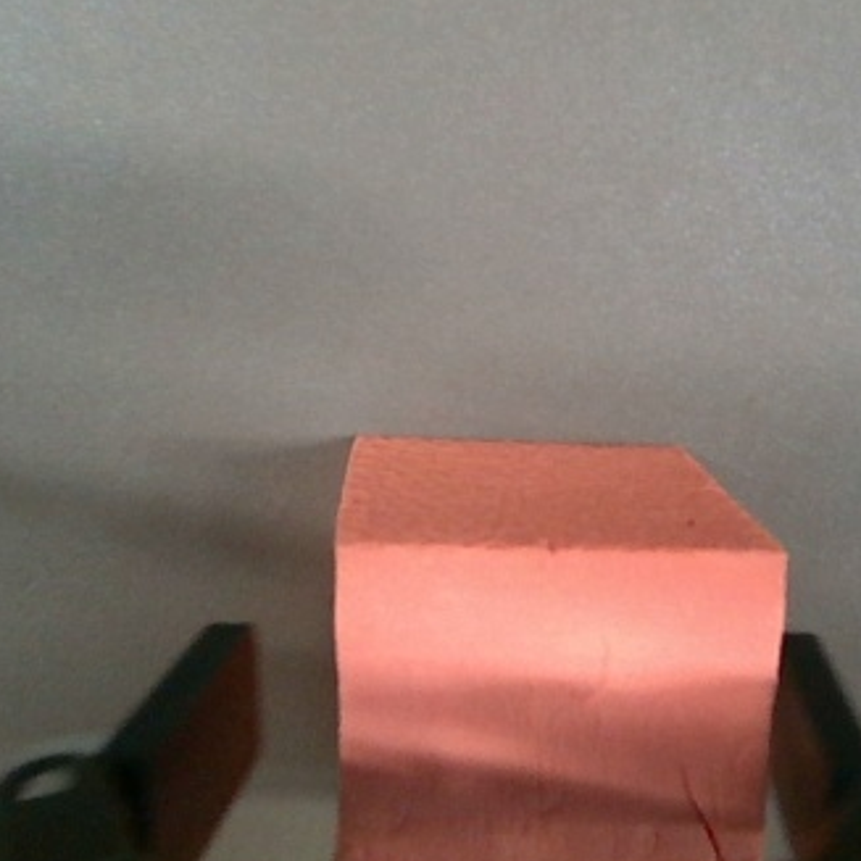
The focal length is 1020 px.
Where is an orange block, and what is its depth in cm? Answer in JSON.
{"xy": [559, 614], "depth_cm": 12.4}
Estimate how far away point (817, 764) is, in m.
0.12
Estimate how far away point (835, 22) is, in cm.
18.1
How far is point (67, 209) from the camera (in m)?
0.17
